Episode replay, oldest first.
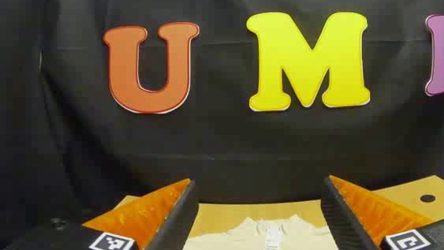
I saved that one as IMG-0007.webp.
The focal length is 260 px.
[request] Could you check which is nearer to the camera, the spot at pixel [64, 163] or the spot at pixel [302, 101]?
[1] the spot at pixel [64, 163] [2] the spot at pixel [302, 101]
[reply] 2
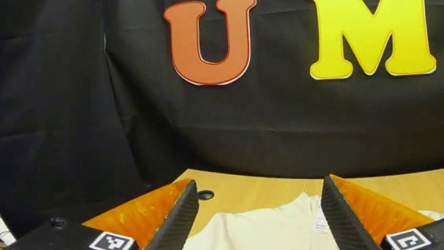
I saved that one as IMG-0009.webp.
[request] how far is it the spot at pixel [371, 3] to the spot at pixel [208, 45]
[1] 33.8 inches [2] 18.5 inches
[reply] 2
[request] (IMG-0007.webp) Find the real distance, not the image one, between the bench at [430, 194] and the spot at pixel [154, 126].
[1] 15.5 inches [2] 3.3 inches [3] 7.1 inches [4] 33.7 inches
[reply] 4
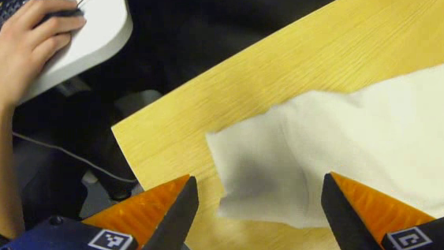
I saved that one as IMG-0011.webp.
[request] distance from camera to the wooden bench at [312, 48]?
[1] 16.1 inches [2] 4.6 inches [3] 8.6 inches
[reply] 3
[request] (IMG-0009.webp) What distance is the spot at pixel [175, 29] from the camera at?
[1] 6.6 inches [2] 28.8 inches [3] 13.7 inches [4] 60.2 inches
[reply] 2
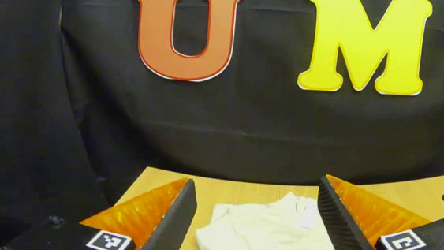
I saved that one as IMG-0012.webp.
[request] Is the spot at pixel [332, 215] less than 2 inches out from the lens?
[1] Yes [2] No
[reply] 2
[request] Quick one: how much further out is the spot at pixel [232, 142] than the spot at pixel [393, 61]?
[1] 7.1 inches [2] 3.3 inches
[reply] 1
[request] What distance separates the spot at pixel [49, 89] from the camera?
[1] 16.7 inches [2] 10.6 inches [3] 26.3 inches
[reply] 3
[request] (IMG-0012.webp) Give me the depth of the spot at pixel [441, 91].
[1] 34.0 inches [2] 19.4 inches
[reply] 2
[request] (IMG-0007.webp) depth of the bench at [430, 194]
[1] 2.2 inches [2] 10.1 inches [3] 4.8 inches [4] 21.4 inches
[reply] 4
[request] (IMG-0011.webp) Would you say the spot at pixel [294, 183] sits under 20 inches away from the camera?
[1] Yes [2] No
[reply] 1
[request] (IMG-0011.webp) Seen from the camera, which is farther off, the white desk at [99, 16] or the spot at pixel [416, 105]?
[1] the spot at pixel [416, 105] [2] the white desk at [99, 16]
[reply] 2
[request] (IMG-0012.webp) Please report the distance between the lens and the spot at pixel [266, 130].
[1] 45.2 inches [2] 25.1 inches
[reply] 2
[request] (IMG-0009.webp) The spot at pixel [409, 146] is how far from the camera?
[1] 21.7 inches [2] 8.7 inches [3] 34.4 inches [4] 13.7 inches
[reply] 1
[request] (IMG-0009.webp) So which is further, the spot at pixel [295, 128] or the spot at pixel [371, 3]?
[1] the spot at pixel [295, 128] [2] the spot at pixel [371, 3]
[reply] 1
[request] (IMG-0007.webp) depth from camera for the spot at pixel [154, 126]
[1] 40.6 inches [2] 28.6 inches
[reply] 2
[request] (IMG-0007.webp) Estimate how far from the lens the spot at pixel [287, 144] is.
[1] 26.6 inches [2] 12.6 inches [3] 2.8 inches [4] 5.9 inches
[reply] 1
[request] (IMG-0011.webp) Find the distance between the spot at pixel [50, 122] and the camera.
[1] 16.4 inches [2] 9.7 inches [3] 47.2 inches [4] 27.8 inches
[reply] 1
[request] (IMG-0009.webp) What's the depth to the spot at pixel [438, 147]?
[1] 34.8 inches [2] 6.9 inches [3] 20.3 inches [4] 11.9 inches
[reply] 3
